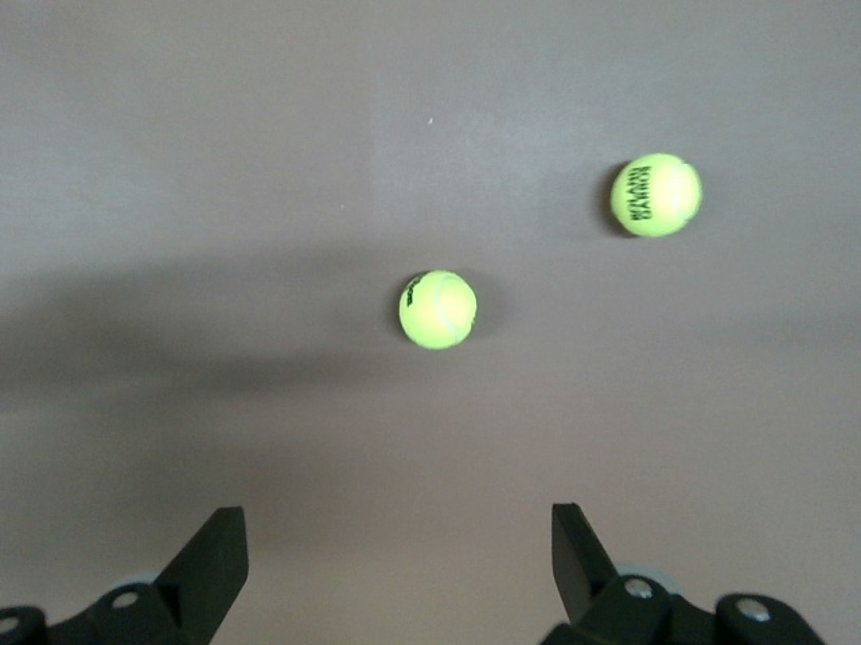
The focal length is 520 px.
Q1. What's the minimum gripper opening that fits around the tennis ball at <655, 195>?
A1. Maybe 0.071 m.

